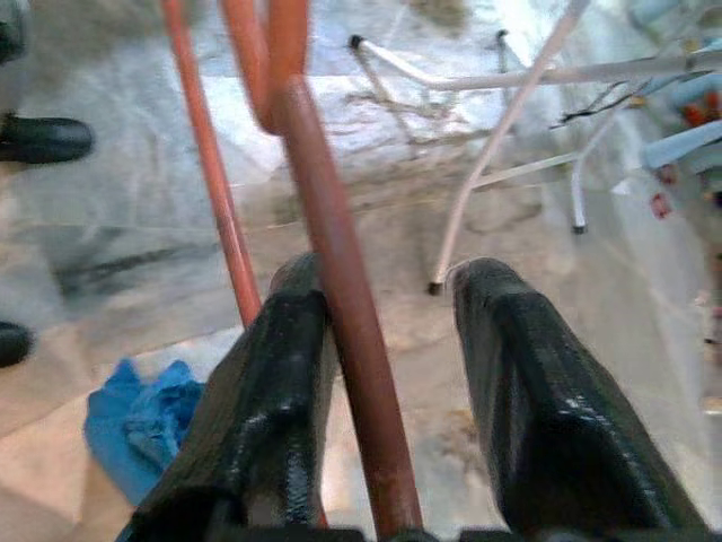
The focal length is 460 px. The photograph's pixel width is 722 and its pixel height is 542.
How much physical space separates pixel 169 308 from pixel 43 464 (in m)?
0.275

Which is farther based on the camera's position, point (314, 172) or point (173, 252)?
point (173, 252)

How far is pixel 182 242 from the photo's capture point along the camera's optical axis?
2.628 ft

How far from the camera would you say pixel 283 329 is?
0.070 metres

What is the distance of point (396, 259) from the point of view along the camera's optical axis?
0.993 metres

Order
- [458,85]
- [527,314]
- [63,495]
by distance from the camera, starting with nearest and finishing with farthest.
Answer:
1. [527,314]
2. [63,495]
3. [458,85]

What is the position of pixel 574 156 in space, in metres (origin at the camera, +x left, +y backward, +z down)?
(-0.529, -1.135, -0.270)

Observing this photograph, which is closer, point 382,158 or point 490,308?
point 490,308

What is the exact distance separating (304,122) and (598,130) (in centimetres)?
123.4

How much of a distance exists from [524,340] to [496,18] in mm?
1456

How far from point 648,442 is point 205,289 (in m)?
0.805

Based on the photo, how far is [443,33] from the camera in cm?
118.2

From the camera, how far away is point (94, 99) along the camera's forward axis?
0.782 m

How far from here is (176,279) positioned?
2.578 feet

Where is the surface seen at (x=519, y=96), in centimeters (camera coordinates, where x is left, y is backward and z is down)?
(-27.3, -78.7, -29.0)

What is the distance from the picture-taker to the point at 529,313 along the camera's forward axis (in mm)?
71

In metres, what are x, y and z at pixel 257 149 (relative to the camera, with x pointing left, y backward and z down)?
(0.198, -0.897, -0.226)

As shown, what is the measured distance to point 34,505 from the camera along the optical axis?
65.0 centimetres

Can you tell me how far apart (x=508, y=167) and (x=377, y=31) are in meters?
0.470

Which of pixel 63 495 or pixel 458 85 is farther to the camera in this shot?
pixel 458 85

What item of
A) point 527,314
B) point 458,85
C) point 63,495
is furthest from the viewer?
point 458,85

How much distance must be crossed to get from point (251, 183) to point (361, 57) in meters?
0.417

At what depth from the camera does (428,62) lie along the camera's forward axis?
3.732ft
